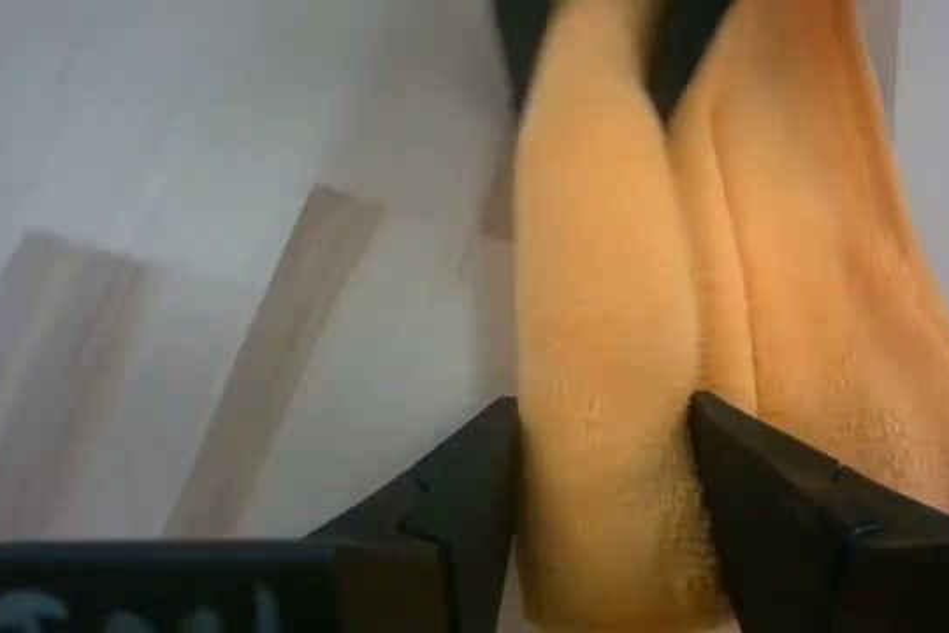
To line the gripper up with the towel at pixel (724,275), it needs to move 3 cm to the right.
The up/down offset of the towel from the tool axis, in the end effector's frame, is 2 cm up.
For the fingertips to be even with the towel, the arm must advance 2 cm.
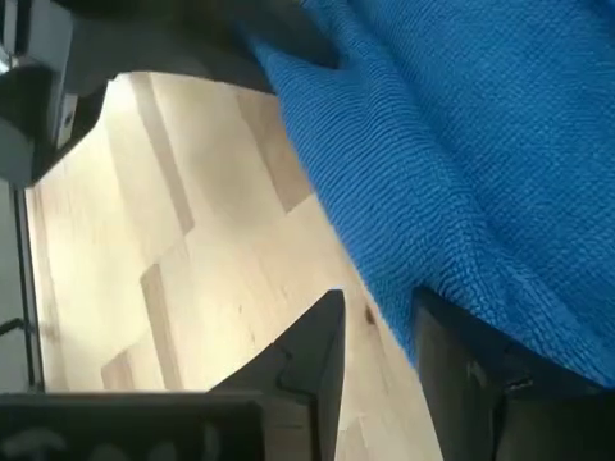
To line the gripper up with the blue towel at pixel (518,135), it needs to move 4 cm to the right.
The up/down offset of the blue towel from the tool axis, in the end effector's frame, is 4 cm up.
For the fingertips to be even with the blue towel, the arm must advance 1 cm.
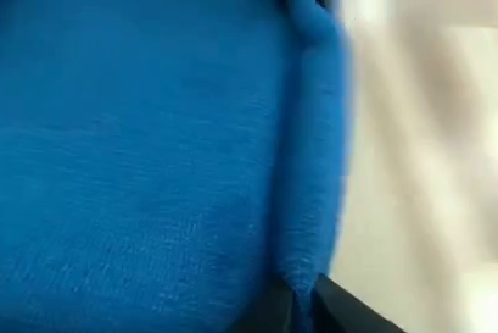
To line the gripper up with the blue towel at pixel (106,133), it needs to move 6 cm to the left.
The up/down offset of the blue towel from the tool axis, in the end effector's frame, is 4 cm up.
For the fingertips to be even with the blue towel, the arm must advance 3 cm.
